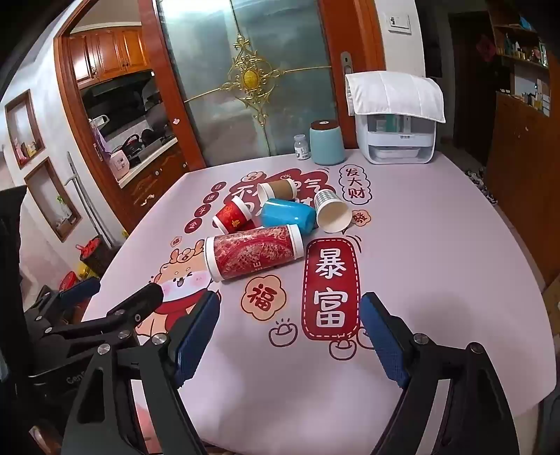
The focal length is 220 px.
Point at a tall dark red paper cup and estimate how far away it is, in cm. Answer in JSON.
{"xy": [247, 251], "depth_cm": 36.5}
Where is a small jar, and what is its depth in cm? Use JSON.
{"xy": [302, 149], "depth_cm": 72.2}
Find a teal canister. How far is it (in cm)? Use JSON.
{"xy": [325, 134], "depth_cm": 60.6}
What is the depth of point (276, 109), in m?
0.73
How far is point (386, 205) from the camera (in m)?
0.48
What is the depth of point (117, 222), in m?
1.23
